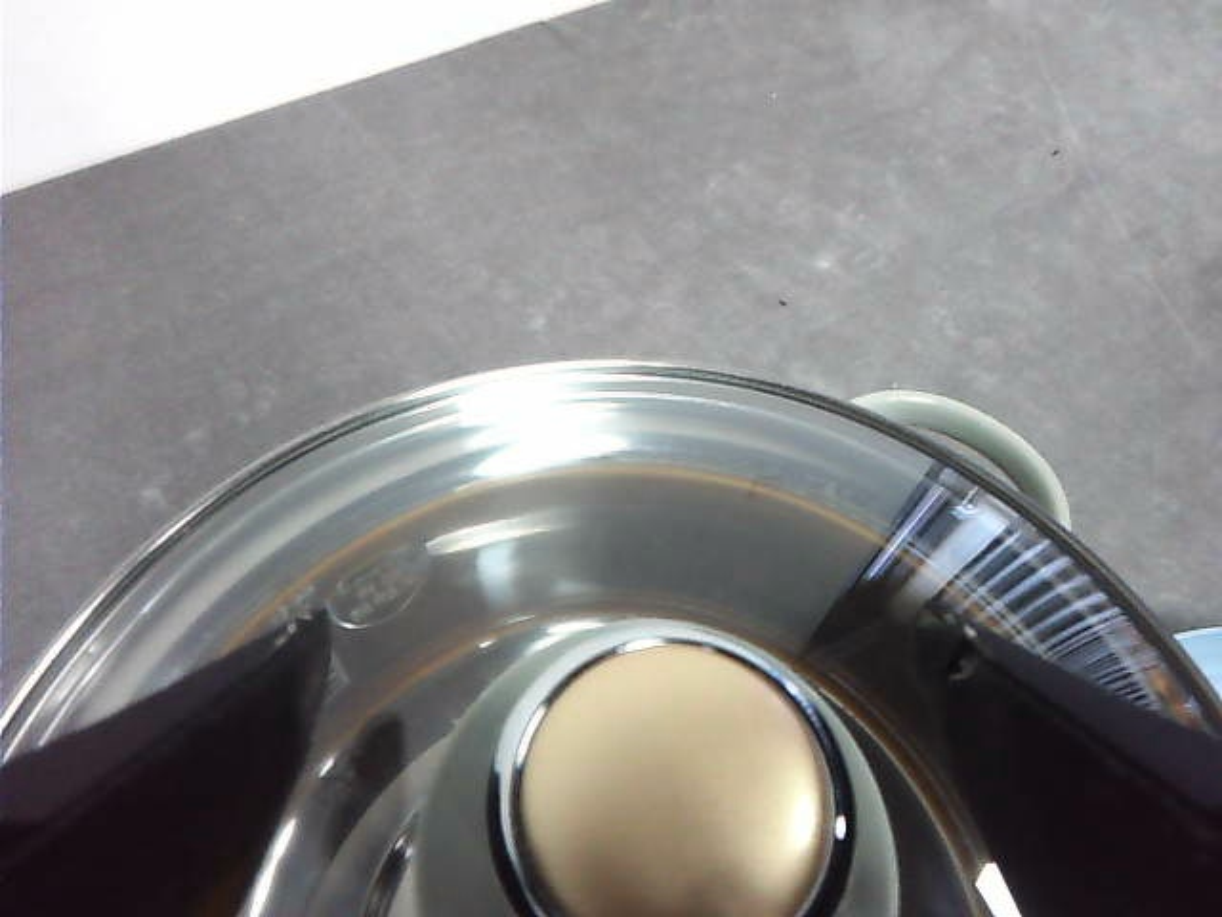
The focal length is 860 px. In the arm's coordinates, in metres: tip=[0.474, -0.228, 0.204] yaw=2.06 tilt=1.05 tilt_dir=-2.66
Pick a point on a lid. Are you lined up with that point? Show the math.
Lid: at (482, 520)
Going straight down, the gripper lands at: (624, 635)
Gap right in the image ≈ -0.034 m
Gap up in the image ≈ 0.060 m
Image right, in the arm's axes = (cos(yaw), sin(yaw)) = (cos(2.06), sin(2.06)) = (-0.470, 0.883)
Image up, in the arm's axes = (-sin(yaw), cos(yaw)) = (-0.883, -0.470)
Move = gap right * image right + gap up * image up = -0.034 * (-0.470, 0.883) + 0.060 * (-0.883, -0.470) = (-0.037, -0.058) m
New position = tip + move = (0.474, -0.228) + (-0.037, -0.058) = (0.437, -0.286) m
Distance to move = sqrt((-0.037)^2 + (-0.058)^2) = 0.069 m
Lined up (within 0.02 m)? 0.069 >= 0.02, so no
